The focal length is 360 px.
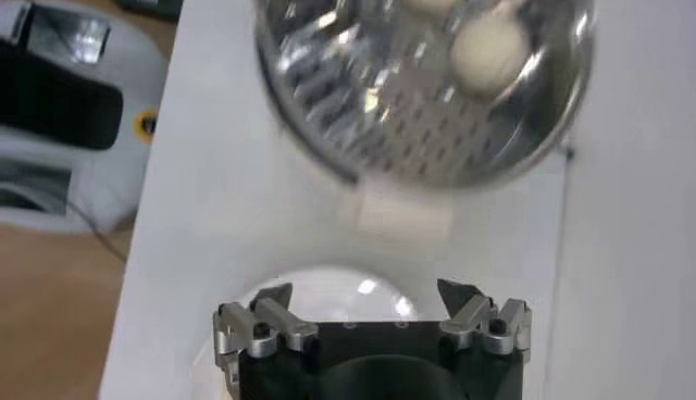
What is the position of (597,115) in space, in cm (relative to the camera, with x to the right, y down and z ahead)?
(37.1, -13.6, 53.3)

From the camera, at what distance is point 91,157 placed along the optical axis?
864mm

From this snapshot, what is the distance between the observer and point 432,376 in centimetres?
12.9

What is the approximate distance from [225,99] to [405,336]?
1.324 feet

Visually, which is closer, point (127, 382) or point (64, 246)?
point (127, 382)

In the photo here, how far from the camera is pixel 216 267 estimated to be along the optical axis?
440 mm

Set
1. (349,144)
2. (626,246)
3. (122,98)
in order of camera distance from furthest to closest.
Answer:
1. (122,98)
2. (626,246)
3. (349,144)

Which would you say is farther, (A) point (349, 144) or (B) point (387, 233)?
(B) point (387, 233)

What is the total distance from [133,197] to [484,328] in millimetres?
975

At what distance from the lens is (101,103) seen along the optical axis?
854mm

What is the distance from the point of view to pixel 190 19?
45.6 centimetres

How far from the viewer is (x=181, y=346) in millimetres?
426

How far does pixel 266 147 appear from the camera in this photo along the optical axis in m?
0.46

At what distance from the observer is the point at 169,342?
423mm

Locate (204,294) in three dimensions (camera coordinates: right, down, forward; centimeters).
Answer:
(-17.8, 10.7, 43.6)

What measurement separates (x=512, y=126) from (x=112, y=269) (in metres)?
1.20

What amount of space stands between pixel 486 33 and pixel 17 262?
1366mm

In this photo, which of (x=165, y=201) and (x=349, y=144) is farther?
(x=165, y=201)

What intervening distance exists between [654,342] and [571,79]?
33.9 cm

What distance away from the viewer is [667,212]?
1.500 feet

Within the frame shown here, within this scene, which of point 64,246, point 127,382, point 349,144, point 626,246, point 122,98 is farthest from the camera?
point 64,246

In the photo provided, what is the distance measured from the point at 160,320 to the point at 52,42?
0.89 meters

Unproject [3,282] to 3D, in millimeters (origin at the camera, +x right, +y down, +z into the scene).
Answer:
(-1016, 221, 1041)
